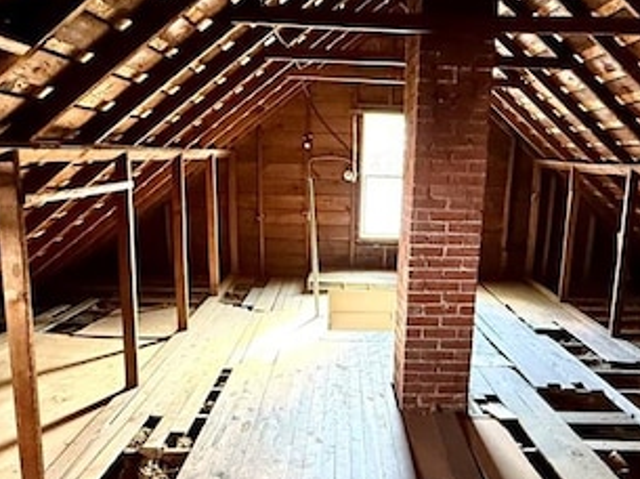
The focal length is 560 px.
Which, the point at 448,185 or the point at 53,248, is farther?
the point at 53,248

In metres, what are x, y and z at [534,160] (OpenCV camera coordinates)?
(2.99, -1.07, 7.62)

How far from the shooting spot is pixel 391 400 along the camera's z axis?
11.8 feet

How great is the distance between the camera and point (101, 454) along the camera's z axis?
3127 mm

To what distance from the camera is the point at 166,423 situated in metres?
3.46

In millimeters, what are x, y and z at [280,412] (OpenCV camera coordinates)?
(-236, 1104, 3512)

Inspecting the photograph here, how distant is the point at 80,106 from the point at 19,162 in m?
0.48

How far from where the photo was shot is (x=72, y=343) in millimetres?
5208

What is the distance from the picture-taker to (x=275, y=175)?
7805 mm

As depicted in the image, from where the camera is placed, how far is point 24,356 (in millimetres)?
2746

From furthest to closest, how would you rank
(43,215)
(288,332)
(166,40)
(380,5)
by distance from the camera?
(380,5)
(288,332)
(43,215)
(166,40)

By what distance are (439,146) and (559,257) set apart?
5517mm

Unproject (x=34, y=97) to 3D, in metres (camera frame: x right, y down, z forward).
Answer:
(-1.23, -0.61, 2.62)

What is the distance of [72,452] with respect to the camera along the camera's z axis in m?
3.21

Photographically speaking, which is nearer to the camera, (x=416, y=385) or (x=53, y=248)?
(x=416, y=385)

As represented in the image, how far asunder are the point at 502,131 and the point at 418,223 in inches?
205

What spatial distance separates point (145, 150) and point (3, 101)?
5.88ft

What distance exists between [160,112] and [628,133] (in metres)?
3.81

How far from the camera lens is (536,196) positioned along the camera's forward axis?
300 inches

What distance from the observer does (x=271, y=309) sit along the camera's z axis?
20.1 ft

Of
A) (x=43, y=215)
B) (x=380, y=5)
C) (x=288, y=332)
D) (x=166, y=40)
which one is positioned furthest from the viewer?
(x=380, y=5)

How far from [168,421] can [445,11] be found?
9.43 feet
